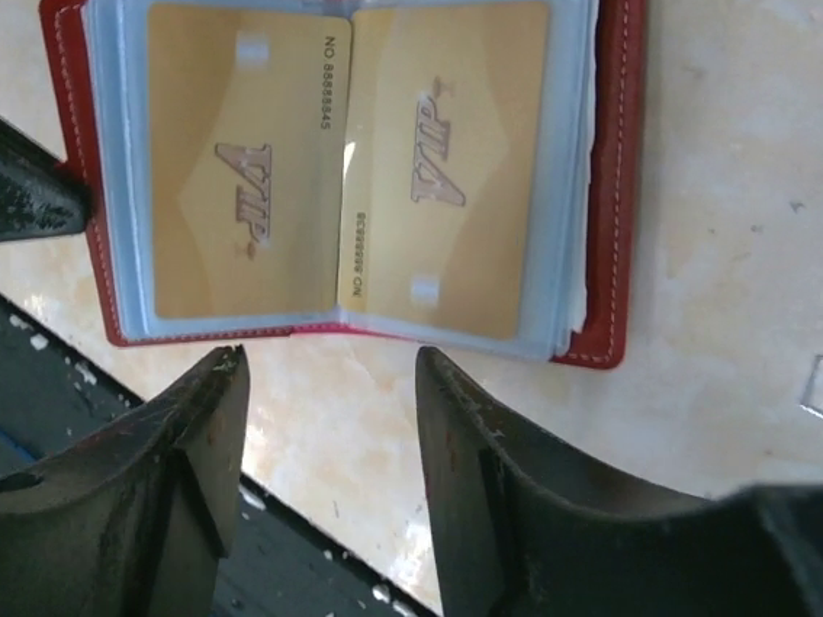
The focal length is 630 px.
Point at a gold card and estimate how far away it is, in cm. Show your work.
Position in the image: (247, 66)
Opposite edges: (249, 10), (249, 314)
Span in the image = 314 - 10 = 304 px
Physical span ~ 8.3 cm
Distance = focal length * physical span / span in the image = 630 * 8.3 / 304 = 17.2 cm
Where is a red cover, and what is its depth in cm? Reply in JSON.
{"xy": [598, 344], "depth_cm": 15.9}
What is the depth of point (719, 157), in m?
0.146
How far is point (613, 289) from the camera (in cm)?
15.4
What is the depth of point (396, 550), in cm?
20.8
